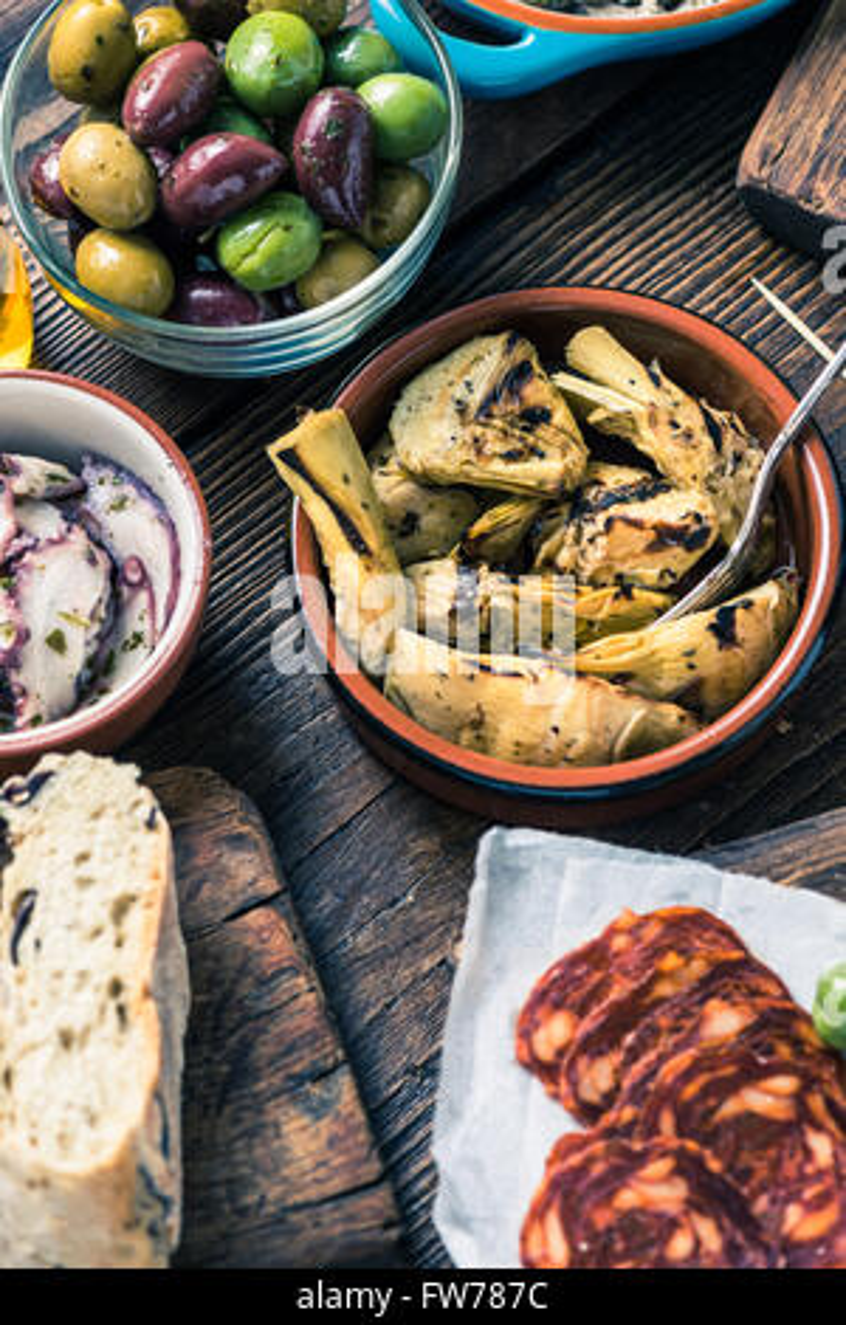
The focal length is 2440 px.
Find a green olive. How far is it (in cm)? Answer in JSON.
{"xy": [274, 63], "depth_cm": 50.4}
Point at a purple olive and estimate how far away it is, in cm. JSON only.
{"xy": [336, 156], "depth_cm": 50.1}
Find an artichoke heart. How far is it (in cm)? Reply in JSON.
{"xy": [525, 709], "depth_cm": 48.3}
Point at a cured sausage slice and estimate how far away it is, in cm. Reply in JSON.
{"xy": [638, 1210], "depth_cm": 45.6}
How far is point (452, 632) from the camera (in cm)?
50.0
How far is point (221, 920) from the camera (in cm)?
49.9
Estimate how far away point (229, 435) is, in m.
0.557
